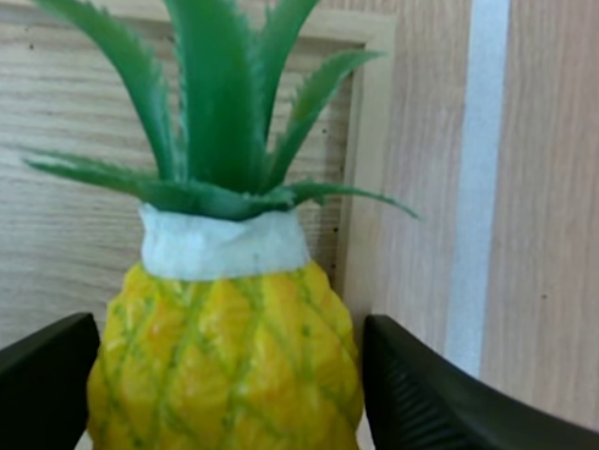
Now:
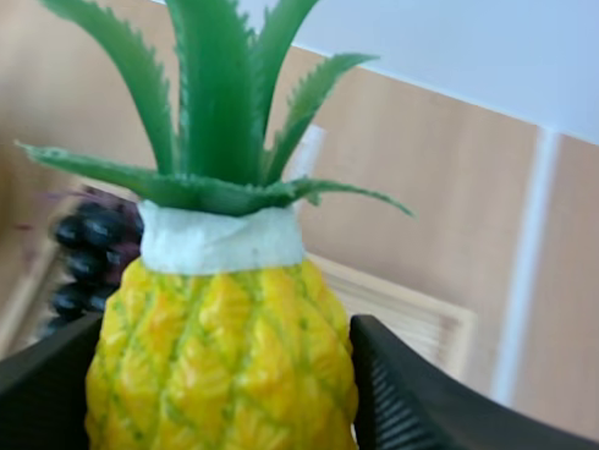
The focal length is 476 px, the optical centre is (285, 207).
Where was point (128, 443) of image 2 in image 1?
moved
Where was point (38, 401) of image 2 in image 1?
on the gripper
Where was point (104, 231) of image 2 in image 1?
out of view
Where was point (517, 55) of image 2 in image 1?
out of view
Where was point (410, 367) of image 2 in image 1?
on the gripper
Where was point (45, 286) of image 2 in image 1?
out of view
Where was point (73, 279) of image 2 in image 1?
out of view
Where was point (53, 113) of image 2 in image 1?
out of view
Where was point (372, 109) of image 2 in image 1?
out of view
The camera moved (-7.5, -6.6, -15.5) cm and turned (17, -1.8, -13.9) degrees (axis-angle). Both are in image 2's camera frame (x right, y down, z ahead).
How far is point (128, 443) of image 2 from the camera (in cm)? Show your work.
Match in image 1: it moved, so can't triangulate
Depth by eye ≈ 8.5 cm
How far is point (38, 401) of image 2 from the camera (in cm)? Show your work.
Match in image 1: it moves with the camera, so can't triangulate
Depth by eye ≈ 8.6 cm
